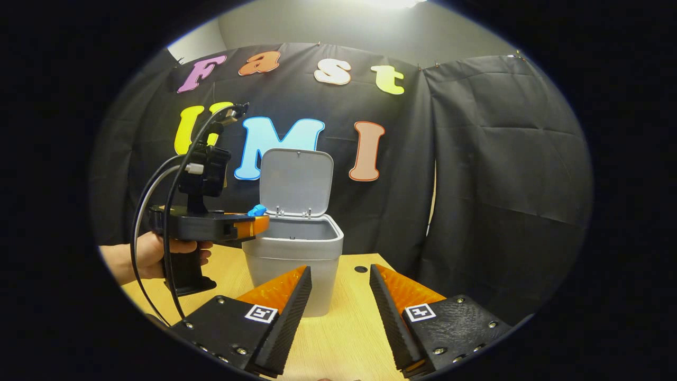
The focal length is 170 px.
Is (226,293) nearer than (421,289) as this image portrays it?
No

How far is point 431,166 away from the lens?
733mm

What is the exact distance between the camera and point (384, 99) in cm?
69.6

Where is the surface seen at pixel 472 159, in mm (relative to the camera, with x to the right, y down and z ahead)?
(566, -179, 541)

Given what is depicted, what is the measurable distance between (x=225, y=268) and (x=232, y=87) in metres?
0.886

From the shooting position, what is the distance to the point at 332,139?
659 millimetres

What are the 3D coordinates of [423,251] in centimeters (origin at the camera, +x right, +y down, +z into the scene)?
(44.2, 33.3, 77.1)

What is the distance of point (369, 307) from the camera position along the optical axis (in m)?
0.375

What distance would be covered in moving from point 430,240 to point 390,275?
0.759 m

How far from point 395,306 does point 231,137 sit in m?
0.769

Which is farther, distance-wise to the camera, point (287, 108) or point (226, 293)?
point (287, 108)

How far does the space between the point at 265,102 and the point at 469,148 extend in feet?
3.003

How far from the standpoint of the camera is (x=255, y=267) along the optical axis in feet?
0.844

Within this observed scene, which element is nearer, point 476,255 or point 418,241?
point 476,255

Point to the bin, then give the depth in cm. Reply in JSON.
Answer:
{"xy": [292, 248], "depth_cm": 26.0}

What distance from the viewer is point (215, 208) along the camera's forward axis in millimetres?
587

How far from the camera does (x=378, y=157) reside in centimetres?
74.2

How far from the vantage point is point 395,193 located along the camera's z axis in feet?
2.586
